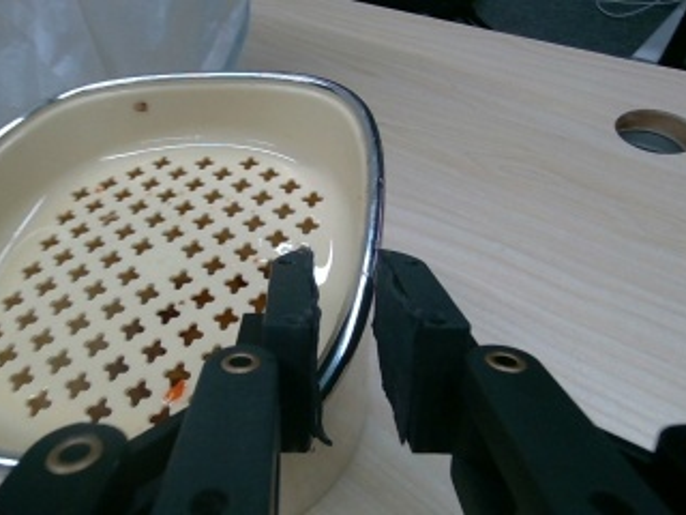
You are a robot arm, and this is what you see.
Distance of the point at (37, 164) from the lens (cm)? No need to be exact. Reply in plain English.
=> The distance between the lens and the point at (37, 164) is 17 cm.
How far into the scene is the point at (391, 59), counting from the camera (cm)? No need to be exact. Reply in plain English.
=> The camera sees the point at (391, 59) at a depth of 42 cm.
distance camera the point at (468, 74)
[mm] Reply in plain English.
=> The camera is separated from the point at (468, 74) by 394 mm.
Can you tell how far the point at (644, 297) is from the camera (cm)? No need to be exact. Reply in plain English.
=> In this image, the depth of the point at (644, 297) is roughly 25 cm.
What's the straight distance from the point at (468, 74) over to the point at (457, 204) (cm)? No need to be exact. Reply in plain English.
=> From the point at (468, 74) to the point at (457, 204) it is 15 cm.
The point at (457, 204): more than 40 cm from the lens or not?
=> No
